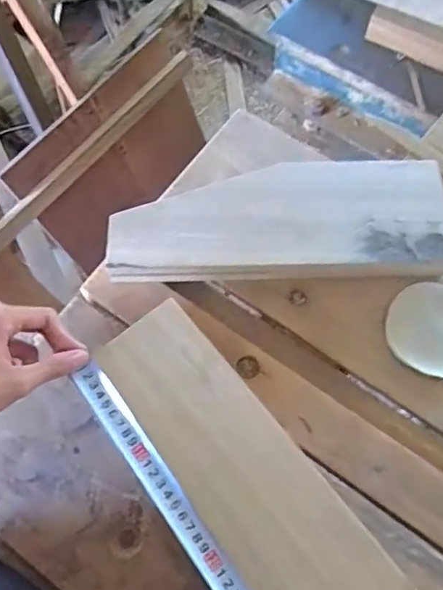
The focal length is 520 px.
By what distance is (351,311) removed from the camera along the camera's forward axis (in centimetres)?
50.9

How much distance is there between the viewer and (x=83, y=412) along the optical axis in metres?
0.471

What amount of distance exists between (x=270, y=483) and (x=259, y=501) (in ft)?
0.056

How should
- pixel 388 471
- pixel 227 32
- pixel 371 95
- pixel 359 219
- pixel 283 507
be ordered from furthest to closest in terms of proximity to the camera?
pixel 227 32, pixel 371 95, pixel 359 219, pixel 388 471, pixel 283 507

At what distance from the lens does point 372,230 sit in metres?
0.504

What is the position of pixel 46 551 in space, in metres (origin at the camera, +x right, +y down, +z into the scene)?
(-0.146, 0.213, 0.428)

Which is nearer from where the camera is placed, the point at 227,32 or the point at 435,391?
the point at 435,391

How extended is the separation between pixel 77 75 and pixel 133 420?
3.868 ft

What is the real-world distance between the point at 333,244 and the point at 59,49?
2.683ft

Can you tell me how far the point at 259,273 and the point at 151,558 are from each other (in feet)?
0.883

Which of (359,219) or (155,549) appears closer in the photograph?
(155,549)

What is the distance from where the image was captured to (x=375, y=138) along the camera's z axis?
2.451 feet

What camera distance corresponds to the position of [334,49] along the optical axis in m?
0.757

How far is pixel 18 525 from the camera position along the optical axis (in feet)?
1.429

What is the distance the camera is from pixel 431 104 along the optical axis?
2.254 ft

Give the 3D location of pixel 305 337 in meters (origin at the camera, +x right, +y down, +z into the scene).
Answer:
(0.084, 0.042, 0.514)

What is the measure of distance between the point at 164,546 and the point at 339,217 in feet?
1.114

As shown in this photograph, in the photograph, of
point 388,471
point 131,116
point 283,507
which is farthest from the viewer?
point 131,116

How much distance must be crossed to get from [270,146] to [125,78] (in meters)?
0.694

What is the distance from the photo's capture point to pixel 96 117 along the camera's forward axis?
114.3 centimetres

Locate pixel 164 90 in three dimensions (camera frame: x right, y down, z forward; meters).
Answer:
(-0.130, -0.465, 1.211)

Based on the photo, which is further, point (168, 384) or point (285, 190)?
point (285, 190)

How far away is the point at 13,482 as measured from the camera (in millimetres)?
448
